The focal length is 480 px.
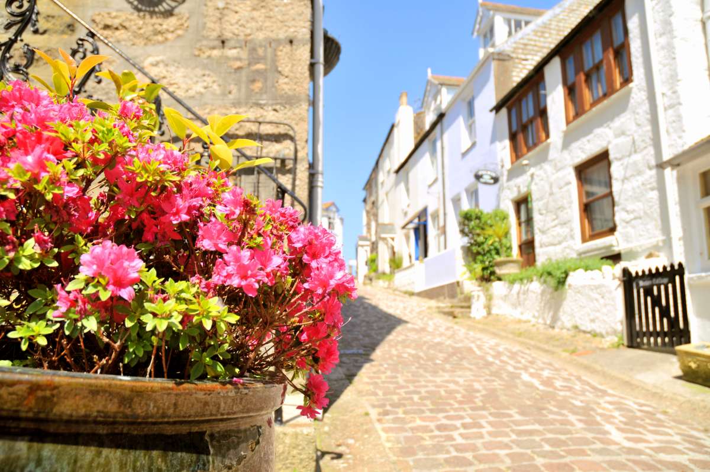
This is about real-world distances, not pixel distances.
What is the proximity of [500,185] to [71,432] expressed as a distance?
46.6 feet

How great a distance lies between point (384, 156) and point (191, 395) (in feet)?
105

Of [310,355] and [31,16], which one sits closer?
[310,355]

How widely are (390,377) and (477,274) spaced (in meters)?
8.18

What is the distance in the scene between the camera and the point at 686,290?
704cm

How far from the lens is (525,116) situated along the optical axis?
13109 millimetres

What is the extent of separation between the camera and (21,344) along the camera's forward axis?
0.92m

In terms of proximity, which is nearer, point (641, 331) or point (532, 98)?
point (641, 331)

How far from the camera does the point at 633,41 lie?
9023mm

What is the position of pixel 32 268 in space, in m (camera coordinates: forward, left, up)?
(0.99, 0.67, -0.07)

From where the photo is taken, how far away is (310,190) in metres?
5.05

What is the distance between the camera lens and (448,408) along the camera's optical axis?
505 cm

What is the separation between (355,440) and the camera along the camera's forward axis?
4152mm

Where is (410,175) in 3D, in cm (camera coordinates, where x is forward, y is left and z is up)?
(2389, -280, 302)

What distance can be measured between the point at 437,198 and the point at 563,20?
25.0 feet

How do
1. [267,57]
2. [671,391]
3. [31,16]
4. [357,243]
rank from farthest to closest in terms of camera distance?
1. [357,243]
2. [671,391]
3. [267,57]
4. [31,16]

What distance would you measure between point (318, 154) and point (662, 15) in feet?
24.0

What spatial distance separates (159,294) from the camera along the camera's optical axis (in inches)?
40.6

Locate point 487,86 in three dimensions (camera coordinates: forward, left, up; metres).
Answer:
(15.28, -4.26, 4.80)

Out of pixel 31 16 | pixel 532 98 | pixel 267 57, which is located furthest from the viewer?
pixel 532 98

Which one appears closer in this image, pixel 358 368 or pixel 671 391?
pixel 671 391

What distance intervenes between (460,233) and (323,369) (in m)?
13.6

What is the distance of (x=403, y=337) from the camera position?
364 inches
